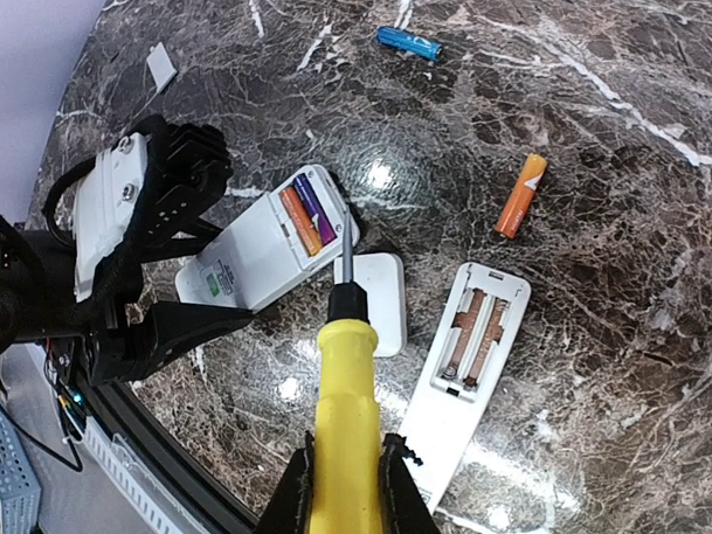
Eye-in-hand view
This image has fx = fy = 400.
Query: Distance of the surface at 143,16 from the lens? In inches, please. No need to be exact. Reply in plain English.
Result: Looking through the camera, the surface at 143,16 is about 14 in away.
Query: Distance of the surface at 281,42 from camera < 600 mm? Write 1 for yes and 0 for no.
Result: 1
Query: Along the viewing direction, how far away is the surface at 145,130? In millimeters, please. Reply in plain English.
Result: Looking through the camera, the surface at 145,130 is about 135 mm away.
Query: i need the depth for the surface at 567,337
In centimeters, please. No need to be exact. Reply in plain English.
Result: From the viewpoint of this photo, the surface at 567,337 is 17 cm away.
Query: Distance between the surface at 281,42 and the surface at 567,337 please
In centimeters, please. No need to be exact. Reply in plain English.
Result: The straight-line distance between the surface at 281,42 and the surface at 567,337 is 26 cm.
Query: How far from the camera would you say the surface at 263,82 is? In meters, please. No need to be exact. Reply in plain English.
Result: Along the camera's viewing axis, the surface at 263,82 is 0.26 m out.
